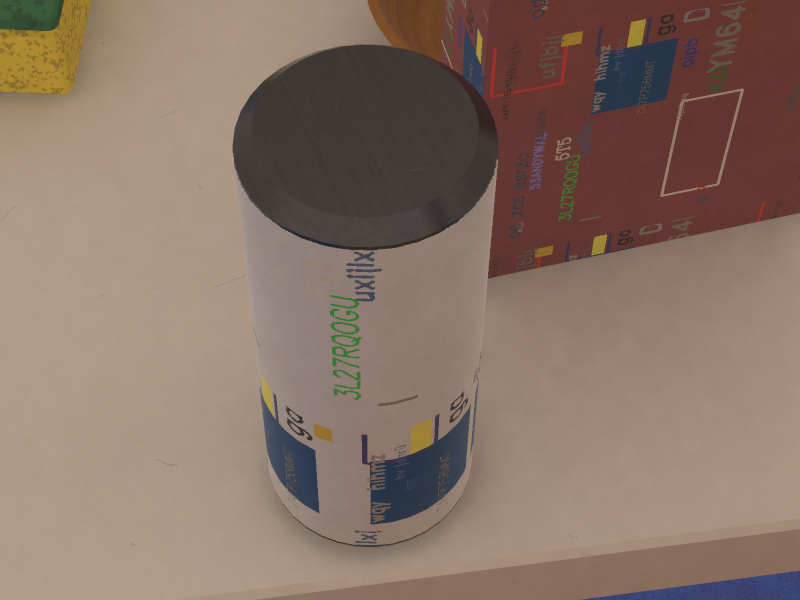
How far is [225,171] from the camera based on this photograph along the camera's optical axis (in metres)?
0.49

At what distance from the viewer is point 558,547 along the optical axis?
425mm

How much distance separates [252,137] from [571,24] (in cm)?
10.3

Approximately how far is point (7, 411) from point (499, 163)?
0.15 m

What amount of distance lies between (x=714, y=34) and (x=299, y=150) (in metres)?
0.14

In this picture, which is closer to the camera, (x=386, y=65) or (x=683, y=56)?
(x=386, y=65)

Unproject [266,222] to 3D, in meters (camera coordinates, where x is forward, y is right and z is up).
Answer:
(0.323, -0.026, 0.015)

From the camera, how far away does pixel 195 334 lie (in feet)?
1.51

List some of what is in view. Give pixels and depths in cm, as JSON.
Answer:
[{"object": "can", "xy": [367, 283], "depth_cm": 32.6}]

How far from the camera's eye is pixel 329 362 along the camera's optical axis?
351 mm

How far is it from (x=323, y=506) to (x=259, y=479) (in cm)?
3.4

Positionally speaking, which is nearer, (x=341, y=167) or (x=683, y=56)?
(x=341, y=167)

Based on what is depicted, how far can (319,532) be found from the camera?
0.42 metres

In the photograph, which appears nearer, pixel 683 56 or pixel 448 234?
pixel 448 234

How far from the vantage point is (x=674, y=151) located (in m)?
0.45

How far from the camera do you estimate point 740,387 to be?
1.485 ft

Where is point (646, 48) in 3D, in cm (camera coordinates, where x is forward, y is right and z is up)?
(40.9, 6.1, 6.2)

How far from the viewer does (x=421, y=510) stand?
0.41 meters
